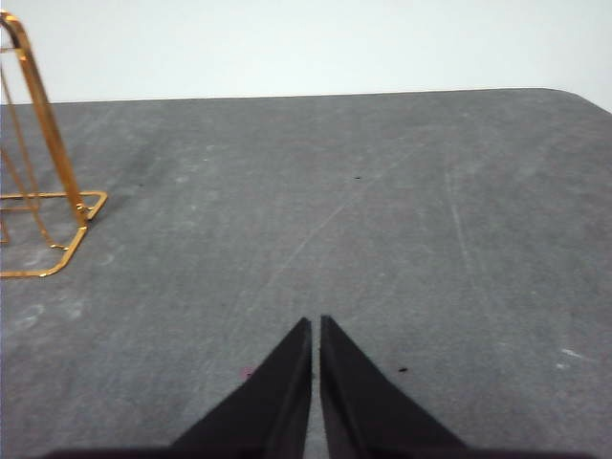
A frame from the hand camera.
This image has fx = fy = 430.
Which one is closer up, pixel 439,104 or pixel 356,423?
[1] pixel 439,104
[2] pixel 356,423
2
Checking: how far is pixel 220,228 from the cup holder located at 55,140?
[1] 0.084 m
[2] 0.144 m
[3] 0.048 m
2
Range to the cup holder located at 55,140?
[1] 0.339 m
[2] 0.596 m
1
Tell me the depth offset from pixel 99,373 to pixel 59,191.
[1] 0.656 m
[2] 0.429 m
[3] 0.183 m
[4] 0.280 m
3
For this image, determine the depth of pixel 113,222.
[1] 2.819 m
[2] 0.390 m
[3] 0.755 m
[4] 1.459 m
2
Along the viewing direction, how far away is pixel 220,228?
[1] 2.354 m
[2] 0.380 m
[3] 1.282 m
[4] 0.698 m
2
